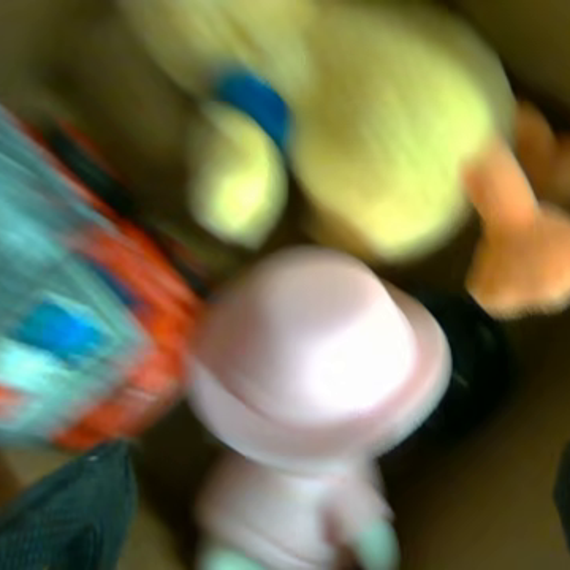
Centering the tool tip on the pink plush toy calls for a sideways translation of 6 mm to the left.
The gap from the gripper tips to the yellow duck plush is around 95 mm.
To be level with the pink plush toy, the gripper must still advance 33 mm.
